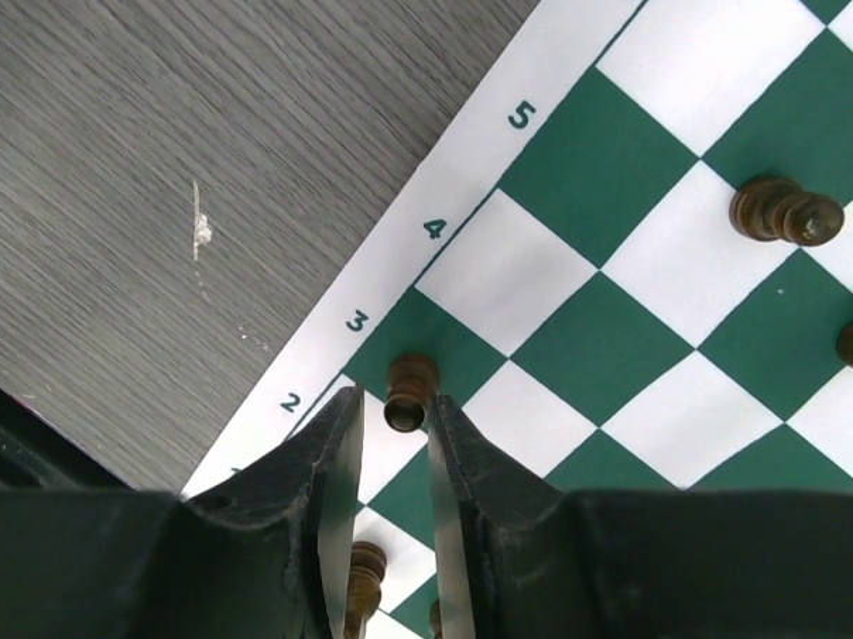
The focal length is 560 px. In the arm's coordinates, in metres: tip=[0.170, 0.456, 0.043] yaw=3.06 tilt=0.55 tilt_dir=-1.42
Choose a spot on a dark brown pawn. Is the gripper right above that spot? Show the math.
Dark brown pawn: at (773, 208)
Going straight down, the gripper lands at: (392, 404)
Gap right in the picture ~ 0.088 m
Gap up in the picture ~ 0.054 m
Picture right, in the arm's axes = (cos(yaw), sin(yaw)) = (cos(3.06), sin(3.06)) = (-0.997, 0.082)
Picture up, in the arm's axes = (-sin(yaw), cos(yaw)) = (-0.082, -0.997)
Move = gap right * picture right + gap up * picture up = 0.088 * (-0.997, 0.082) + 0.054 * (-0.082, -0.997) = (-0.092, -0.047) m
New position = tip + move = (0.170, 0.456) + (-0.092, -0.047) = (0.078, 0.409) m
Length of the move = sqrt((-0.092)**2 + (-0.047)**2) = 0.103 m
Lined up (within 0.02 m)? 0.103 >= 0.02, so no
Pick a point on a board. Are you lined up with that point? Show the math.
Board: at (629, 344)
Going straight down, the gripper lands at: (392, 404)
Gap right in the picture ~ 0.065 m
Gap up in the picture ~ 0.012 m
Picture right, in the arm's axes = (cos(yaw), sin(yaw)) = (cos(3.06), sin(3.06)) = (-0.997, 0.082)
Picture up, in the arm's axes = (-sin(yaw), cos(yaw)) = (-0.082, -0.997)
Move = gap right * picture right + gap up * picture up = 0.065 * (-0.997, 0.082) + 0.012 * (-0.082, -0.997) = (-0.066, -0.007) m
New position = tip + move = (0.170, 0.456) + (-0.066, -0.007) = (0.104, 0.449) m
Length of the move = sqrt((-0.066)**2 + (-0.007)**2) = 0.066 m
Lined up (within 0.02 m)? 0.066 >= 0.02, so no
